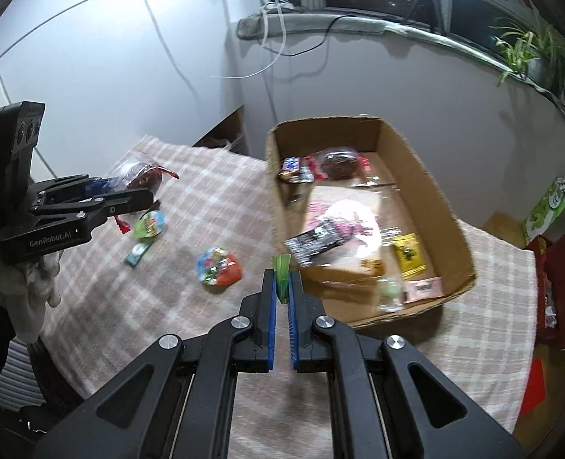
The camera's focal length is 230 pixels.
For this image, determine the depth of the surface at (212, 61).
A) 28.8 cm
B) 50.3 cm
B
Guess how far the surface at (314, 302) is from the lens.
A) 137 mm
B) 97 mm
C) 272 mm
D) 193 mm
B
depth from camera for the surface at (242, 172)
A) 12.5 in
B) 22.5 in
A
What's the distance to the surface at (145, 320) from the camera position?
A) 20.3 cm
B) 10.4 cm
A
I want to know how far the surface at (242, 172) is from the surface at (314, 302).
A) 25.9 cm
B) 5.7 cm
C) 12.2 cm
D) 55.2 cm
A
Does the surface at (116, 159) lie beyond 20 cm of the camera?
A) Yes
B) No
A
